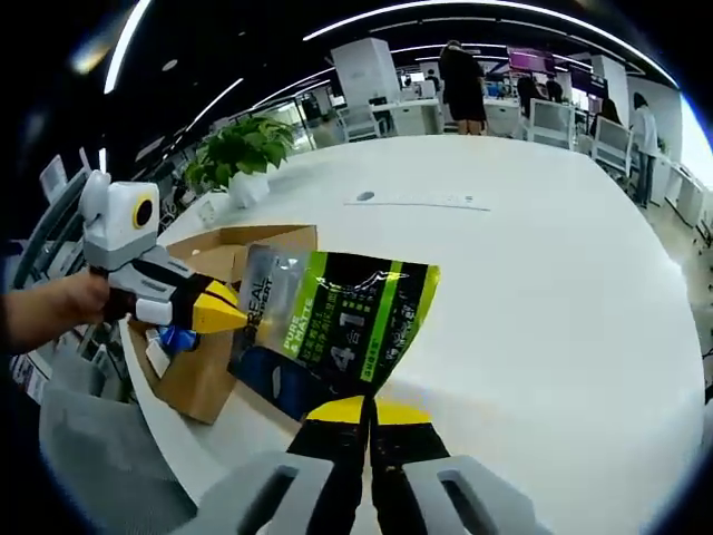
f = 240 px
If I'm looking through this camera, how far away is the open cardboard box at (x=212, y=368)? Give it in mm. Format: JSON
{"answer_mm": 214}
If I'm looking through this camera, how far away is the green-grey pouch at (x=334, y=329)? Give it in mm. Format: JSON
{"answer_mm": 141}
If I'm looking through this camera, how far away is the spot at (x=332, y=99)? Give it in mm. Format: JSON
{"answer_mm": 4373}
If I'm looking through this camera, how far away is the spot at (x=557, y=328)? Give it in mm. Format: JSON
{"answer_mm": 184}
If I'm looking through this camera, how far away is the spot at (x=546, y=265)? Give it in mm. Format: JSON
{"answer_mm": 239}
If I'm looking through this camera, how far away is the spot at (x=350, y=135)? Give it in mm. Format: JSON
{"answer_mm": 2778}
